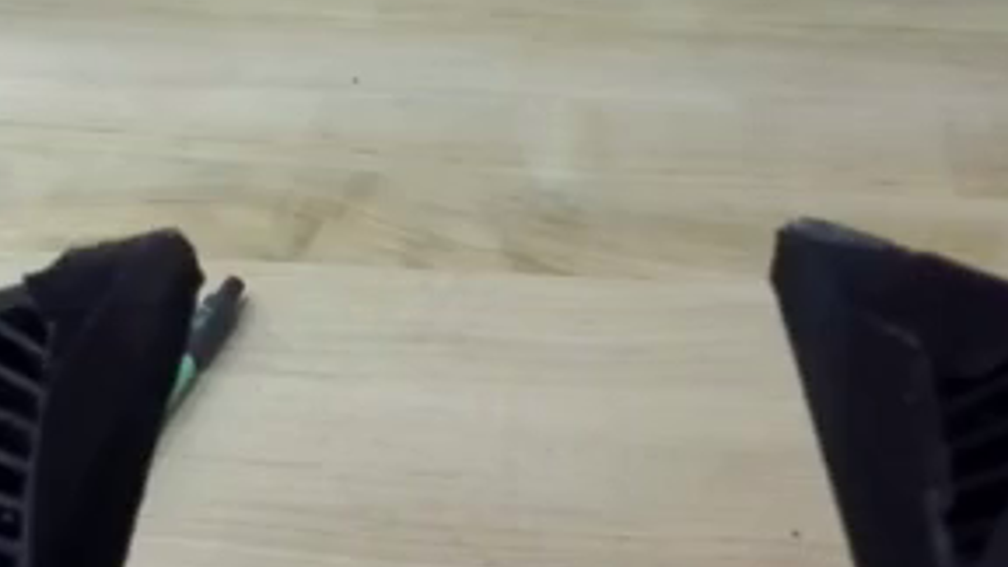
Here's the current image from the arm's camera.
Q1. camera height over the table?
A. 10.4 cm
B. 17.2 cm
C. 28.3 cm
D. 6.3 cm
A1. C

